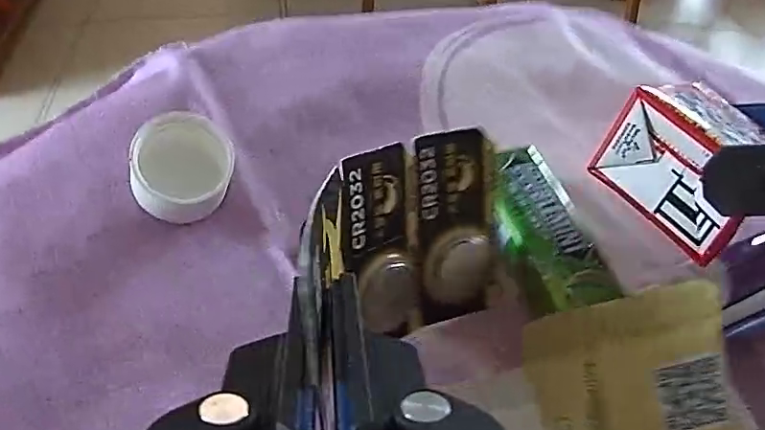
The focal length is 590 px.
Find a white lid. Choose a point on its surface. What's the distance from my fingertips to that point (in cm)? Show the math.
Where the fingertips would meet: pixel (322, 306), depth ≈ 13.1 cm
White lid: pixel (182, 169), depth ≈ 20.1 cm
Forward = object depth - fingertip depth = 20.1 - 13.1 = 7.0 cm
Right of the fingertips ≈ -4.8 cm
Down from the fingertips ≈ -2.9 cm
Distance = sqrt(forward^2 + right^2 + down^2) = sqrt(7.0^2 + (-4.8)^2 + (-2.9)^2) = 9.0 cm
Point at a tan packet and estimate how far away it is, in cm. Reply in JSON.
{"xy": [645, 382], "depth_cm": 11.5}
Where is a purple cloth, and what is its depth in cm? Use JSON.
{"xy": [3, 325], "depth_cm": 16.2}
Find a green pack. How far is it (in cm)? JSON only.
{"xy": [559, 248], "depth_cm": 17.4}
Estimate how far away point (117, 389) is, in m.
0.154
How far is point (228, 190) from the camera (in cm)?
21.2
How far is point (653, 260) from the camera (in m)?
0.187
